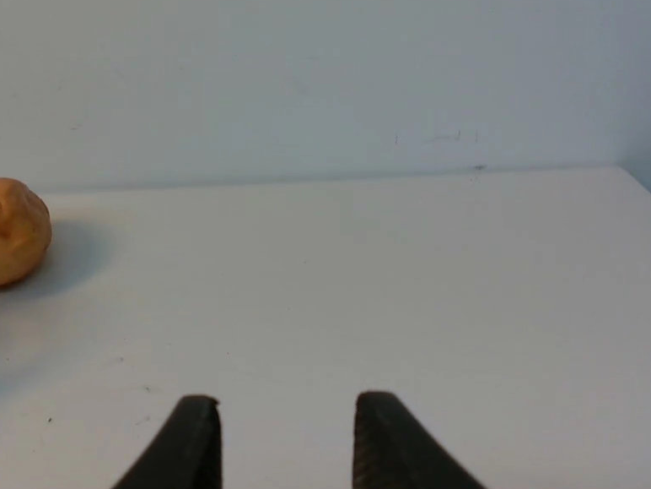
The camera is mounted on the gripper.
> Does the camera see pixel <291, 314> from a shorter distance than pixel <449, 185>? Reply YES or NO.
YES
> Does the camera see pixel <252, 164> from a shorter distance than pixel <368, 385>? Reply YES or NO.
NO
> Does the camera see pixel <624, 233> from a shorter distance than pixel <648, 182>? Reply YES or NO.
YES
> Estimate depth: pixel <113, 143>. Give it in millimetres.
The range from the camera to pixel <113, 143> is 571mm.
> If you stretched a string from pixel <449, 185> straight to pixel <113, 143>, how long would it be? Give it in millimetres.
Pixel <449, 185> and pixel <113, 143> are 256mm apart.
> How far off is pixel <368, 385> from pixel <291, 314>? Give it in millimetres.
Pixel <291, 314> and pixel <368, 385> sit about 72mm from each other.
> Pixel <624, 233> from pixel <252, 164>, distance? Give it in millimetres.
The straight-line distance between pixel <624, 233> and pixel <252, 164> is 267mm.
